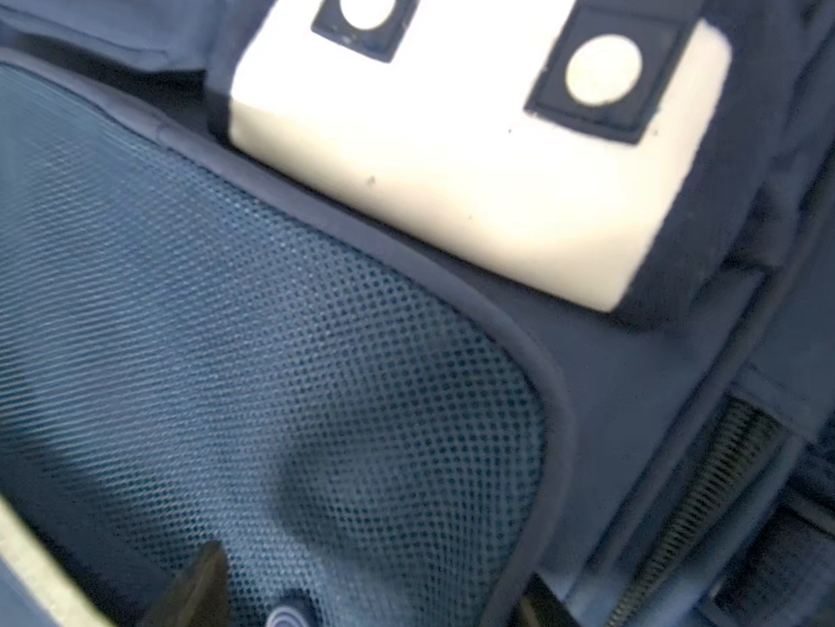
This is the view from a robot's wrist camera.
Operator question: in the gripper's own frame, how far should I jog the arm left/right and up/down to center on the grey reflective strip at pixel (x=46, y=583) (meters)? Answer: Shift 0.081 meters left and 0.020 meters down.
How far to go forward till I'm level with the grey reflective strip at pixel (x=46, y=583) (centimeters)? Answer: About 0.7 centimeters.
